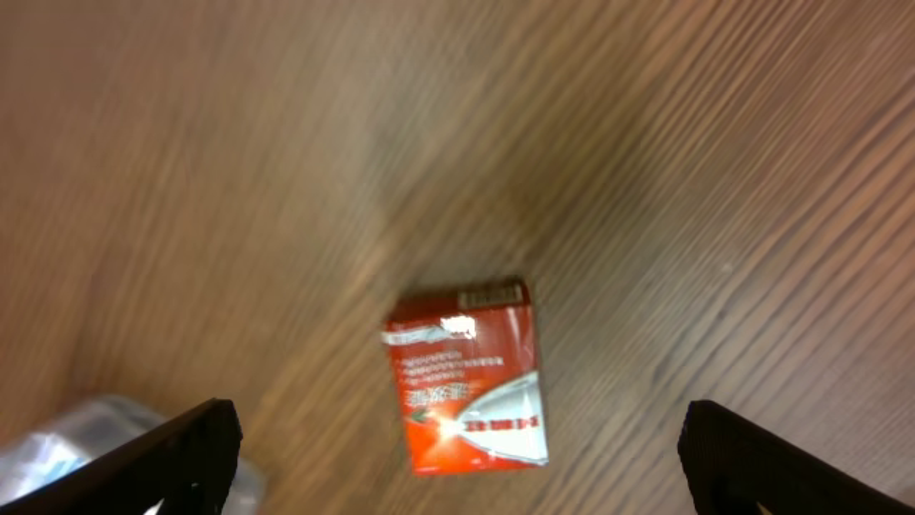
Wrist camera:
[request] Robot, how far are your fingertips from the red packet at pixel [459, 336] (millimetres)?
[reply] Approx. 126 mm
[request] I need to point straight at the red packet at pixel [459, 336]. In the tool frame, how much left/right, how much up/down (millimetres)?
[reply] Right 2 mm, then down 56 mm
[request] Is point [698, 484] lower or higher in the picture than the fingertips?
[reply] Lower
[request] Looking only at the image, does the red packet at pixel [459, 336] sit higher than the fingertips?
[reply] Yes
